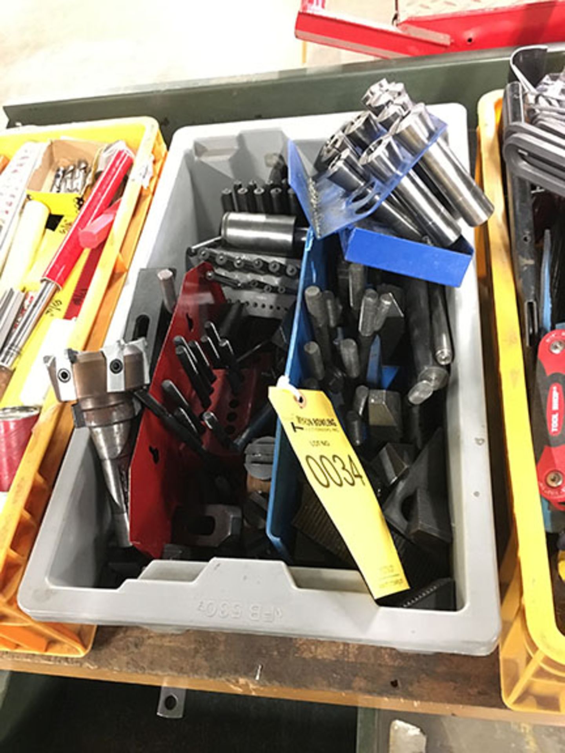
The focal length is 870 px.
Width of the gray plastic bin please. (in metres) Just the number.
Answer: 0.302
I need the length of the blue plastic tray at (407, 255). (in metres) Just the number.
Answer: 0.098
What is the longest dimension of the yellow paper tag? (in metres) Just the number.
Answer: 0.162
